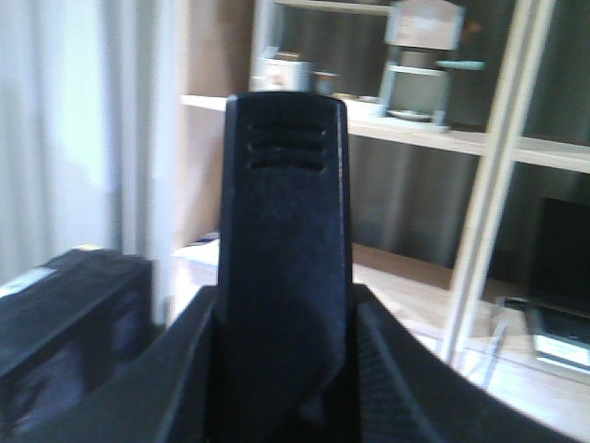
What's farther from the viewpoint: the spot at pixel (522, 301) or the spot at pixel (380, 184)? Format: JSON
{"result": "spot at pixel (380, 184)"}

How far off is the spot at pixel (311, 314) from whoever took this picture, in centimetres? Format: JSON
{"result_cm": 10.3}

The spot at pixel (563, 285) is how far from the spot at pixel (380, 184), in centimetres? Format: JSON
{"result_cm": 44.8}

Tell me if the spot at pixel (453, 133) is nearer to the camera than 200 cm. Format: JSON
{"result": true}

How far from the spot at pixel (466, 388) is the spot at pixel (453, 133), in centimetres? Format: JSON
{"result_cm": 81.4}

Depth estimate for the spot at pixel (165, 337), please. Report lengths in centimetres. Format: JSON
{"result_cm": 9.2}

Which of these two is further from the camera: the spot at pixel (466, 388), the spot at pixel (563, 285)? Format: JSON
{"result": "spot at pixel (563, 285)"}

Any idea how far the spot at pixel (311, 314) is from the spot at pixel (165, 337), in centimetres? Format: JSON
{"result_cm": 3.1}

